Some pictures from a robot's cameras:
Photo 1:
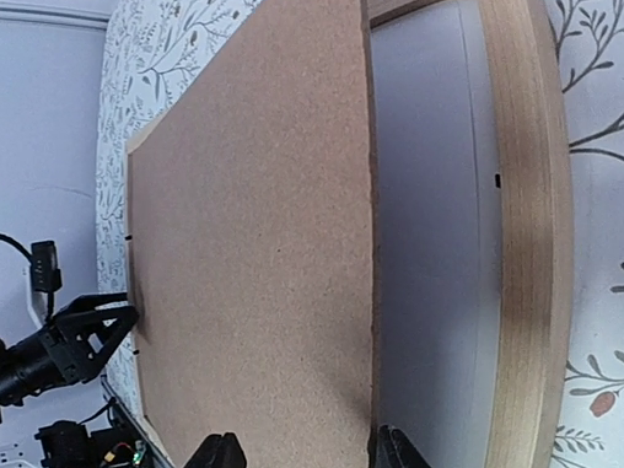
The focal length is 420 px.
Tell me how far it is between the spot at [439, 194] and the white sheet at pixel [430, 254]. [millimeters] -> 25
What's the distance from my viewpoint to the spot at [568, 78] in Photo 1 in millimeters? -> 123
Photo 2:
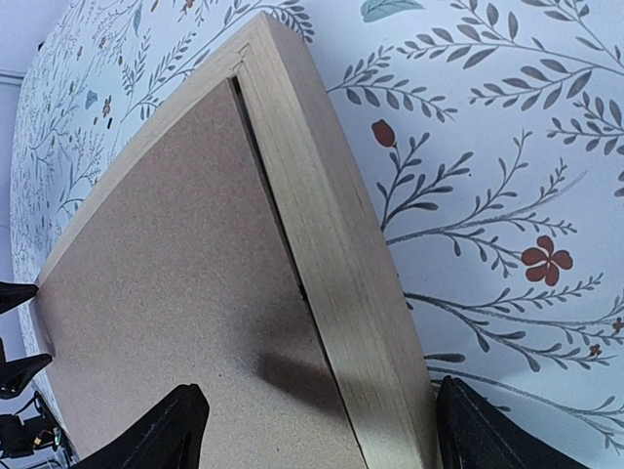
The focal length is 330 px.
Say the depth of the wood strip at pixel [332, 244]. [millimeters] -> 94
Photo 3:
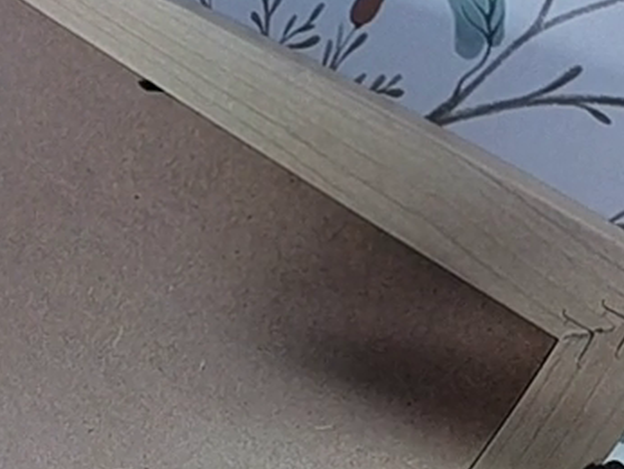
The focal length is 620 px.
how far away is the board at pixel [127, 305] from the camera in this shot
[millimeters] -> 157
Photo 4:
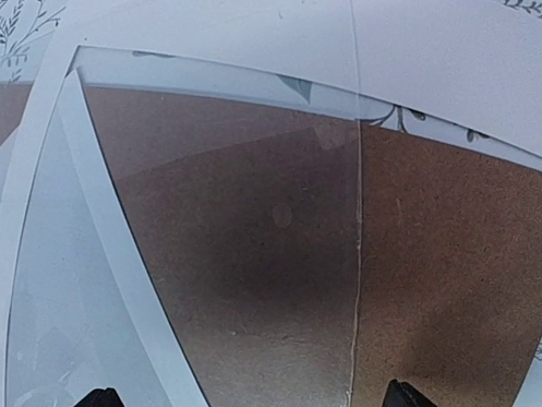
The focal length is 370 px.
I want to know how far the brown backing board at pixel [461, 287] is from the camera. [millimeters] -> 102
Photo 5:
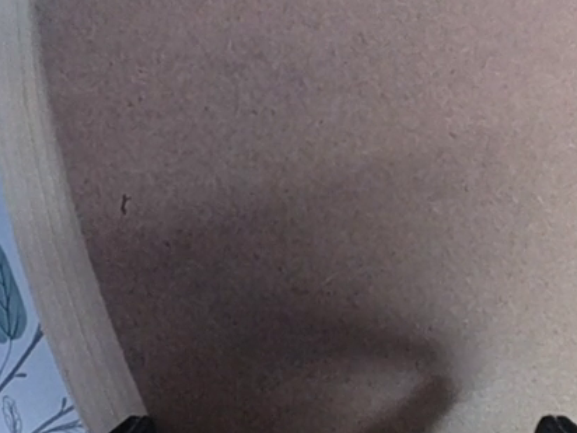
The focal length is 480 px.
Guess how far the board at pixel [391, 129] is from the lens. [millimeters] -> 114
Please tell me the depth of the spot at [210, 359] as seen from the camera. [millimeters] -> 108
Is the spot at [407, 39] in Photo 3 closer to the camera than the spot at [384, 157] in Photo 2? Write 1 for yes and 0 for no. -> 0
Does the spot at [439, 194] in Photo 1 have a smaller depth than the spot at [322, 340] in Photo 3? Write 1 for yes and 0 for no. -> 0
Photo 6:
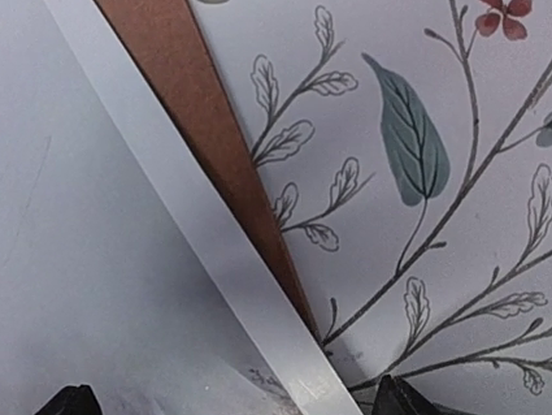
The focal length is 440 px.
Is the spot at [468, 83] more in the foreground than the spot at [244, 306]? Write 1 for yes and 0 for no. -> 1
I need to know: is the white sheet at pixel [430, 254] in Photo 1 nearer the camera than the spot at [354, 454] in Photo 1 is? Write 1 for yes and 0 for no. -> 0
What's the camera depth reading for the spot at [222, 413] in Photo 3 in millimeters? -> 144
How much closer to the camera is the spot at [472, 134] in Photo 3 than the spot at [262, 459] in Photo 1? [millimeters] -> 46
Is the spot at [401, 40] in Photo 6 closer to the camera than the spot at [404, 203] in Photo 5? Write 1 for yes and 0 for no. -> 1
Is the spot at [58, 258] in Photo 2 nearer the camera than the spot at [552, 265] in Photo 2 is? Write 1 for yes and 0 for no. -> 0
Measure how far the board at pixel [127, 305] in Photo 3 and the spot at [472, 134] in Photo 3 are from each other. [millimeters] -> 98
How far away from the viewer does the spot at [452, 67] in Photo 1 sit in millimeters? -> 160
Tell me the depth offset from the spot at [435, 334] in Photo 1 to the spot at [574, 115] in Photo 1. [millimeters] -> -48
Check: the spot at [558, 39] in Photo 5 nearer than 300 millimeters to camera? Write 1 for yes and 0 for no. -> 1
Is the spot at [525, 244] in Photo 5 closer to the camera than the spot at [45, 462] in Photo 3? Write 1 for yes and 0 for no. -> 1
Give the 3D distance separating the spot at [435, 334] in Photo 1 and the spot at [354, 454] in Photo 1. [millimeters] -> 78
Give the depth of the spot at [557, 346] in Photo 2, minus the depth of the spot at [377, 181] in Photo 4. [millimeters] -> -35
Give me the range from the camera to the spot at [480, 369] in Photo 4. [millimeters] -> 98
